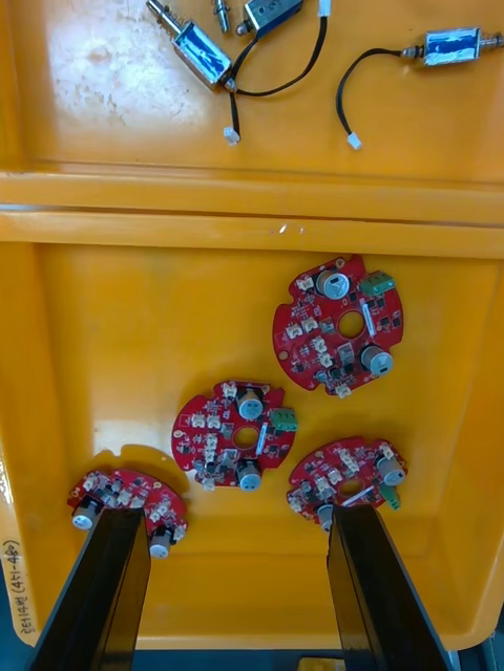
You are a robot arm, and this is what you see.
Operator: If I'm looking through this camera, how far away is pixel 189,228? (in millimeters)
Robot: ~194 millimeters
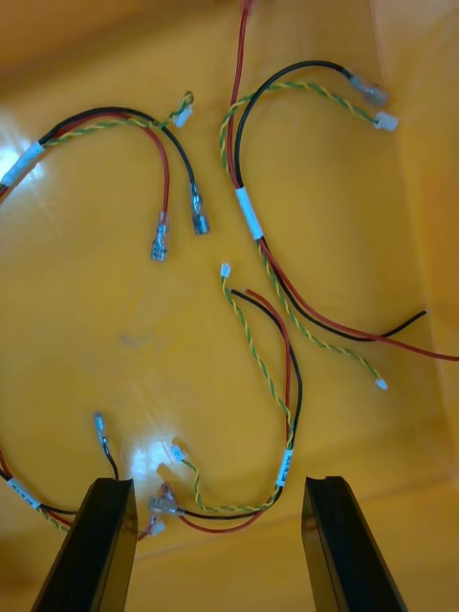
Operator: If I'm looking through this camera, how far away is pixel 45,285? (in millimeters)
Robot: ~178 millimeters
